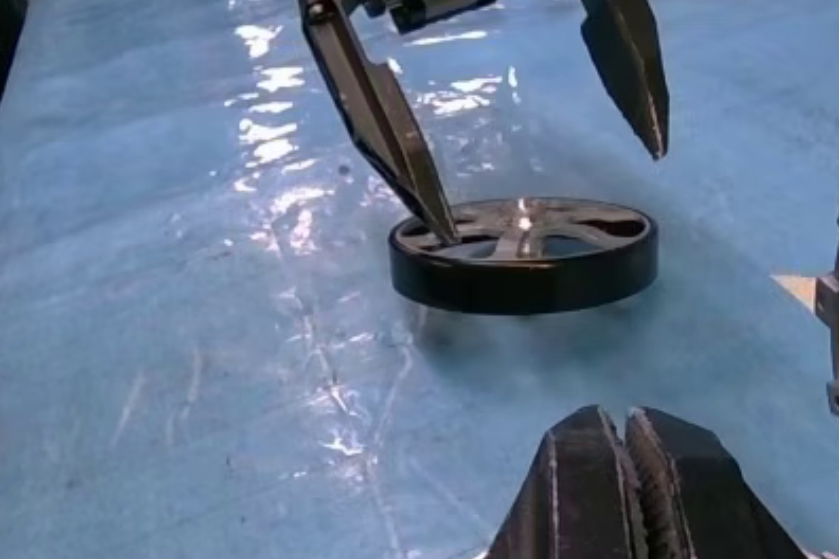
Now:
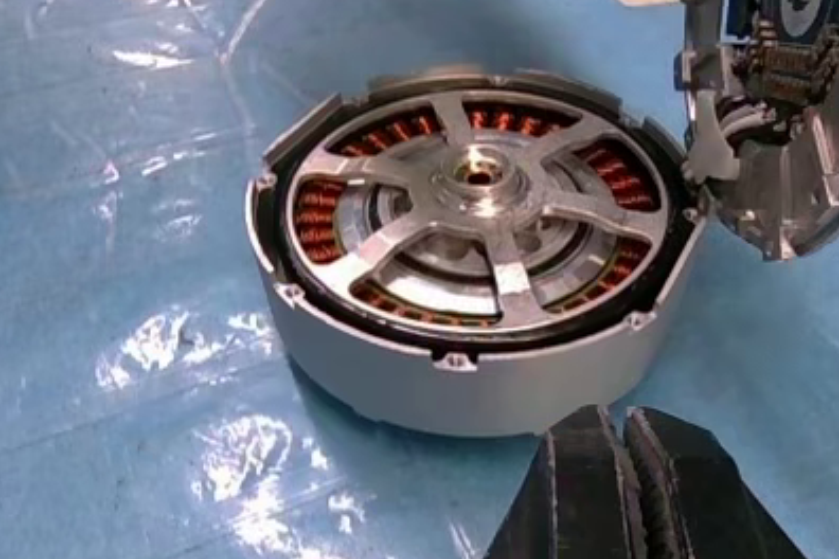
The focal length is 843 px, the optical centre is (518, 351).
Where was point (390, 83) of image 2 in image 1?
out of view
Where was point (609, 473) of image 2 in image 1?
on the gripper
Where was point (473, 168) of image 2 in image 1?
out of view
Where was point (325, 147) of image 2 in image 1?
out of view
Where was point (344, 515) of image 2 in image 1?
out of view
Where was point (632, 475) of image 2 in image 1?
on the gripper
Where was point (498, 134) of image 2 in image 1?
out of view
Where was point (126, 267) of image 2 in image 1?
out of view
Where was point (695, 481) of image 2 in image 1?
on the gripper
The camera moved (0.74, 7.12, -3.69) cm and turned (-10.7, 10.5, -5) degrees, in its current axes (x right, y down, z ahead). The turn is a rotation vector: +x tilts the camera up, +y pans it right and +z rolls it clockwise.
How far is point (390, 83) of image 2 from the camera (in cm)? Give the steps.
In image 1: out of view, so can't triangulate
Depth by eye ≈ 20.0 cm
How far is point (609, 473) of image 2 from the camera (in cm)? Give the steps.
In image 1: it moves with the camera, so can't triangulate
Depth by eye ≈ 8.0 cm
